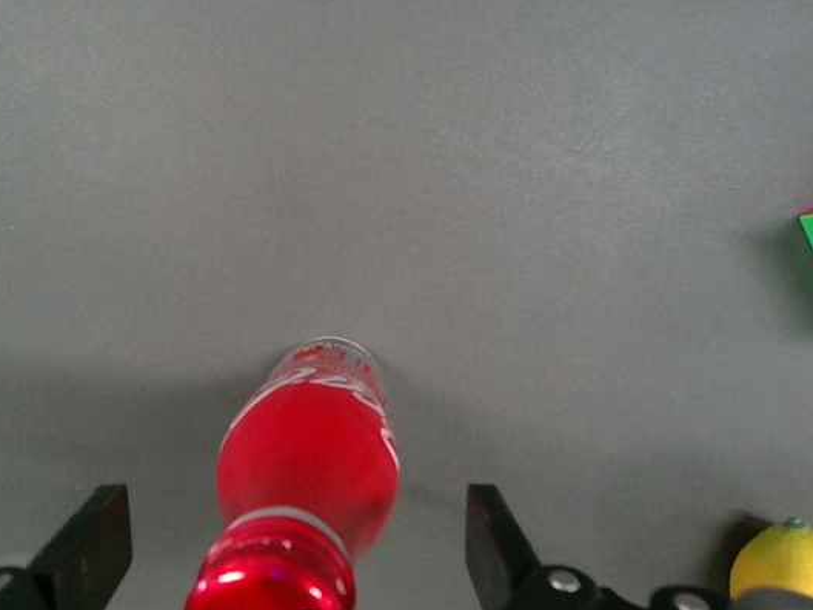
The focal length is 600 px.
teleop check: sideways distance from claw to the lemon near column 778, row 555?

Best guess: 20.3 cm right.

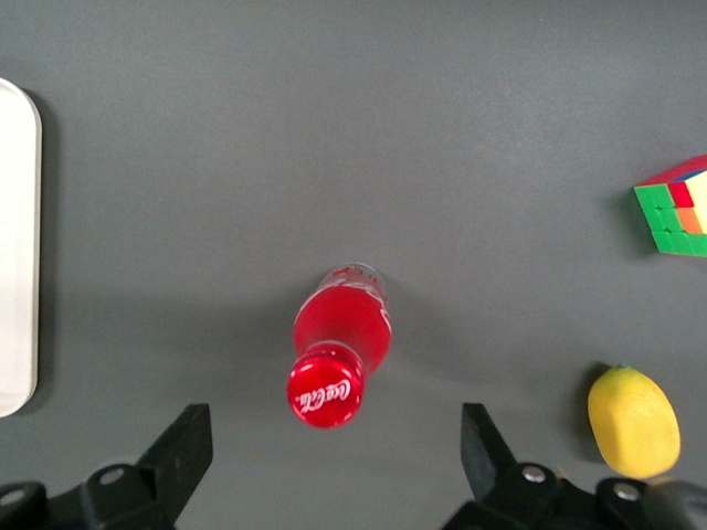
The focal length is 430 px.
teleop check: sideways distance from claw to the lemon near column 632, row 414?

Best guess: 20.2 cm right.

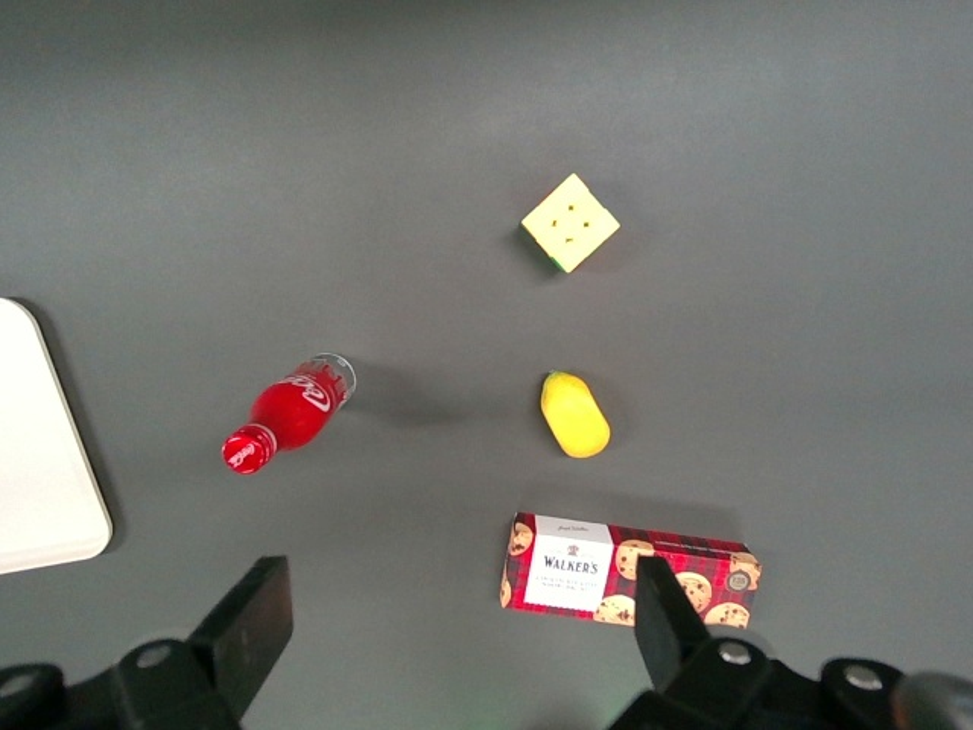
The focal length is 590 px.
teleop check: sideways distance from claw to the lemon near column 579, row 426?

Best guess: 8.3 cm right.

